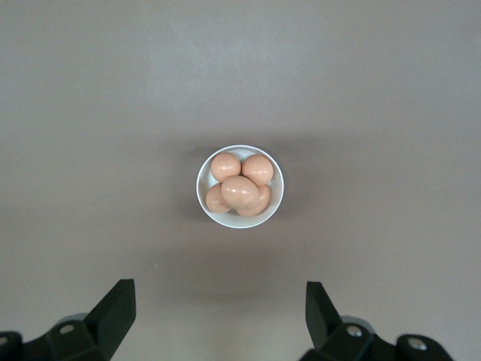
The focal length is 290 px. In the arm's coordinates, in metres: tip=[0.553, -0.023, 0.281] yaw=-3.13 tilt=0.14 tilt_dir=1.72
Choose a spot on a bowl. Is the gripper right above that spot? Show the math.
Bowl: at (238, 186)
Going straight down, the gripper lands at: (228, 187)
Error right in the image ≈ 0.012 m
Error up in the image ≈ 0.001 m
Image right, in the arm's axes = (cos(yaw), sin(yaw)) = (cos(-3.13), sin(-3.13)) = (-1.000, -0.012)
Image up, in the arm's axes = (-sin(yaw), cos(yaw)) = (0.012, -1.000)
Move = error right × image right + error up × image up = 0.012 × (-1.000, -0.012) + 0.001 × (0.012, -1.000) = (-0.012, -0.001) m
Goal = tip + move = (0.553, -0.023) + (-0.012, -0.001) = (0.541, -0.024) m
Distance to move = √((-0.012)² + (-0.001)²) = 0.012 m
Lined up (within 0.02 m)? 0.012 < 0.02, so yes
